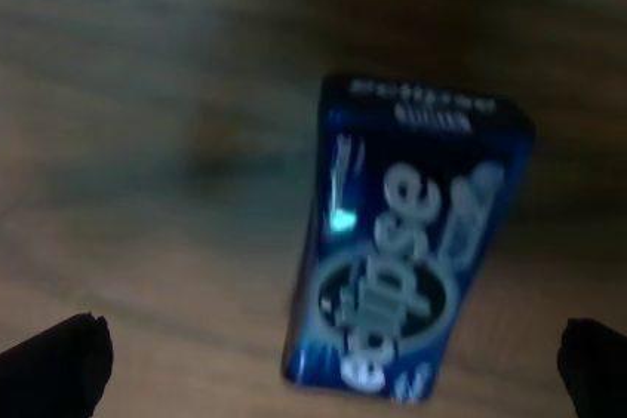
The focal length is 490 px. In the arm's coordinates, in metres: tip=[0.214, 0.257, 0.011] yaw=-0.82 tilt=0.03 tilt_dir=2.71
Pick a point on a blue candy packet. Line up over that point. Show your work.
Blue candy packet: pixel (409, 255)
Going straight down, the gripper lands at: (341, 314)
Offset right in the image ≈ 0.013 m
Offset up in the image ≈ 0.017 m
Image right, in the arm's axes = (cos(yaw), sin(yaw)) = (cos(-0.82), sin(-0.82)) = (0.682, -0.731)
Image up, in the arm's axes = (-sin(yaw), cos(yaw)) = (0.731, 0.682)
Move = offset right × image right + offset up × image up = 0.013 × (0.682, -0.731) + 0.017 × (0.731, 0.682) = (0.021, 0.002) m
New position = tip + move = (0.214, 0.257) + (0.021, 0.002) = (0.235, 0.259) m
Distance to move = √(0.021² + 0.002²) = 0.021 m
Lined up already (within 0.02 m)? 0.021 ≥ 0.02, so no
